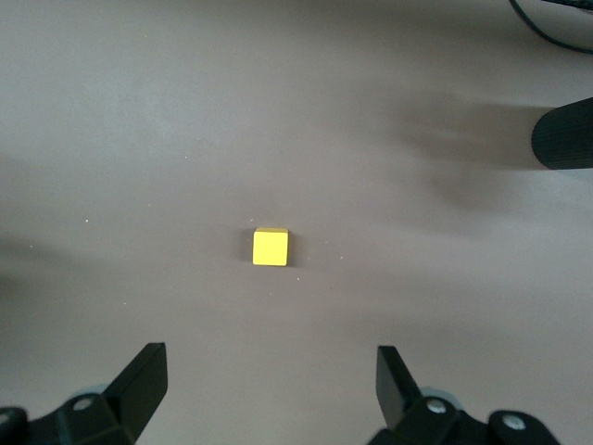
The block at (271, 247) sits 20.7 inches from the camera.
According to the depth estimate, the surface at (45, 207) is 22.4 inches from the camera.
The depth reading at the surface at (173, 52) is 21.4 inches.
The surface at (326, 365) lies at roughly 23.6 inches from the camera.
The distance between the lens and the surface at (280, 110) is 21.8 inches.
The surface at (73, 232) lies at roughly 22.6 inches from the camera.
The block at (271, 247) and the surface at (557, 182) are 18.3 inches apart.
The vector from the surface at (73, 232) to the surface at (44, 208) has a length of 2.4 inches.
